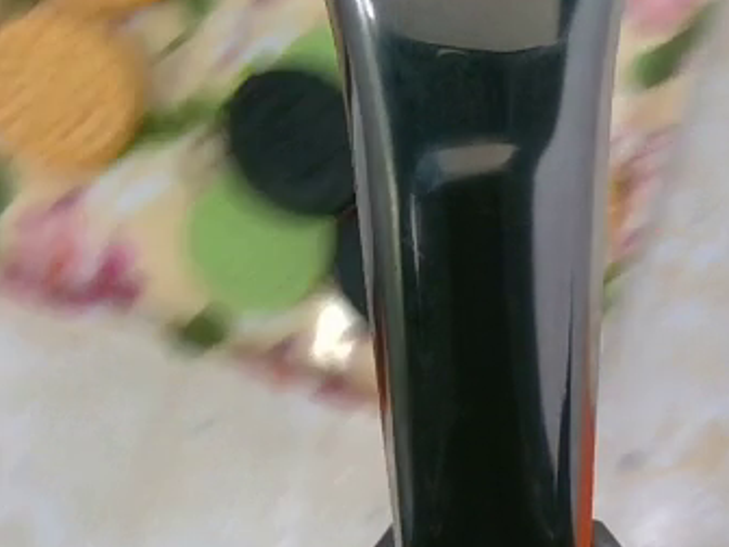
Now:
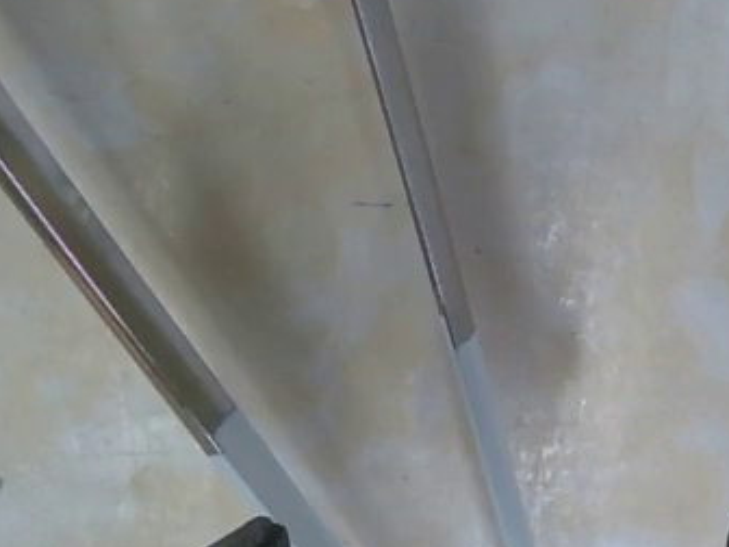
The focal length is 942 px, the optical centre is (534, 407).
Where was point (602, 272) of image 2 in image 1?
out of view
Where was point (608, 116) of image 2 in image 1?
out of view
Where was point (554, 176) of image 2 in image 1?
out of view
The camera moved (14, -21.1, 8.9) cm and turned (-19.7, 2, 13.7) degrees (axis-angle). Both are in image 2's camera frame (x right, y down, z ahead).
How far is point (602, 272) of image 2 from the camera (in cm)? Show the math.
Same point in image 1: out of view, so can't triangulate
Estimated depth: about 19.3 cm
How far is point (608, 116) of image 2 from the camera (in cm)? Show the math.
Same point in image 1: out of view, so can't triangulate
Estimated depth: about 18.2 cm
